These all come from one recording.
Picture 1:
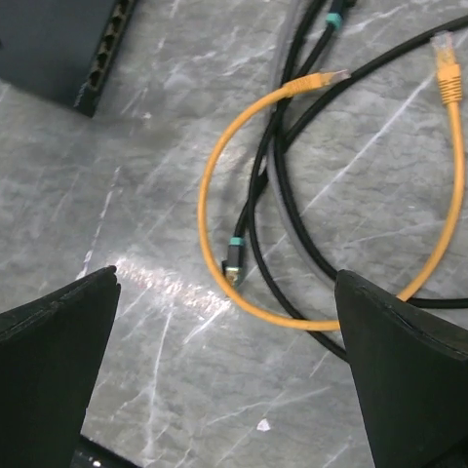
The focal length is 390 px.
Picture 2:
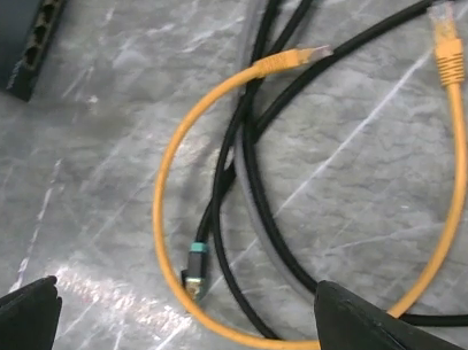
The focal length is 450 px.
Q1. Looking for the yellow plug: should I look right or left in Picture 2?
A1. Right

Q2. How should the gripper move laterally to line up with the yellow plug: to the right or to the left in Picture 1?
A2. Right

